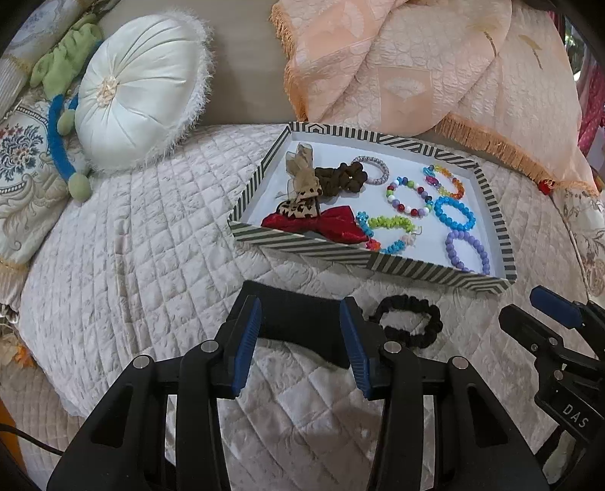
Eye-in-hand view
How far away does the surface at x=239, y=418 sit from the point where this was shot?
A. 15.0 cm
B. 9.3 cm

A

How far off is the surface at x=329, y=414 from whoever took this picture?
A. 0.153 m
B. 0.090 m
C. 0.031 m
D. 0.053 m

A

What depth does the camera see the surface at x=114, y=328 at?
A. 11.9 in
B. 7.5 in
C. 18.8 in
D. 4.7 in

B

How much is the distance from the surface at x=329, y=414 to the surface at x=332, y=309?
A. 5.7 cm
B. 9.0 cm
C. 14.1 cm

B

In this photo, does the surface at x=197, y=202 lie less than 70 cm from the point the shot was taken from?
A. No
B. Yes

B

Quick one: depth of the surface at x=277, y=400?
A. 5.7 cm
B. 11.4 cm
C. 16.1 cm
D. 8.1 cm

C

